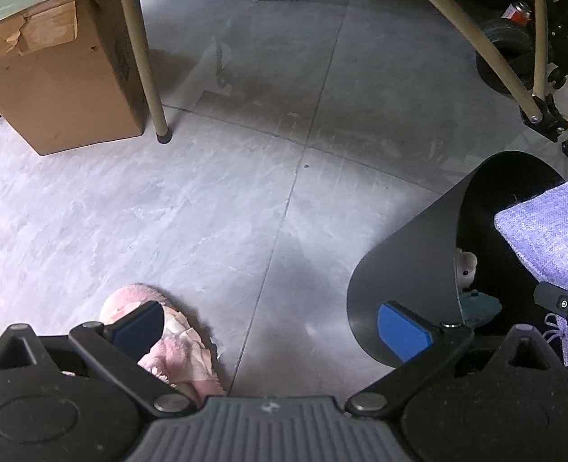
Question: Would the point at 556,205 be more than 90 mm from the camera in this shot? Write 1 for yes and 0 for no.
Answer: 1

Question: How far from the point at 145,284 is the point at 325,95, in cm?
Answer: approximately 44.3 cm

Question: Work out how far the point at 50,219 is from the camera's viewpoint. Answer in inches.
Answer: approximately 17.8 in

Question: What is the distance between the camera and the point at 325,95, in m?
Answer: approximately 0.578 m

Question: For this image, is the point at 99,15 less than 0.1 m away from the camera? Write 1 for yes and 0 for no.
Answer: 0

